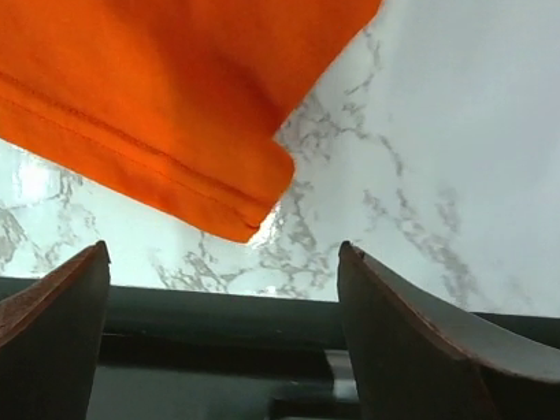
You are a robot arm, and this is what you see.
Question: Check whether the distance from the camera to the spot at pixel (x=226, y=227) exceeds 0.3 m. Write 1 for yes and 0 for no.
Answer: 0

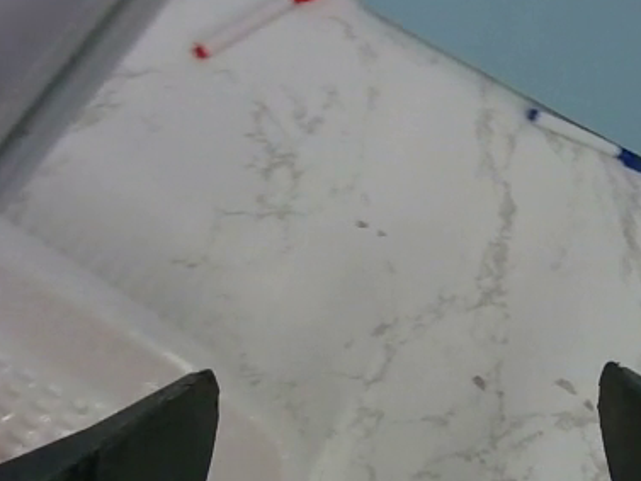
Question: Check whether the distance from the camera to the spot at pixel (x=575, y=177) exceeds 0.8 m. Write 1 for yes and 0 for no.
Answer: 0

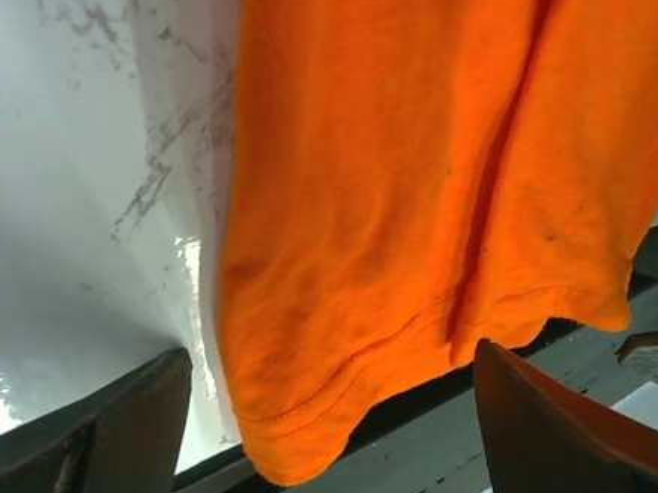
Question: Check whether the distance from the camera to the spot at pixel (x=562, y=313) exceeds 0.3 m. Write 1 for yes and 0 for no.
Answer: 0

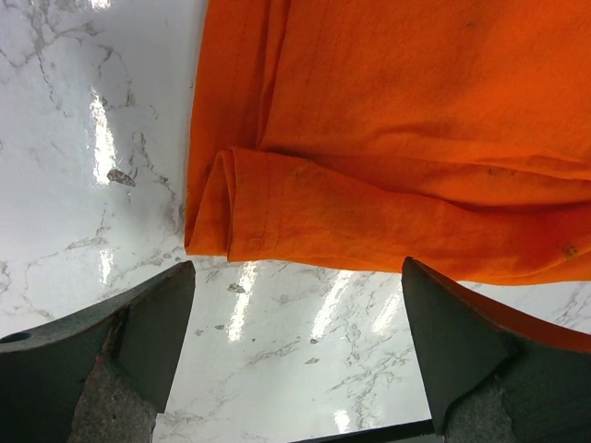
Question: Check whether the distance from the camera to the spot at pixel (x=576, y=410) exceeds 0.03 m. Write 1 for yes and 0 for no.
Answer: 1

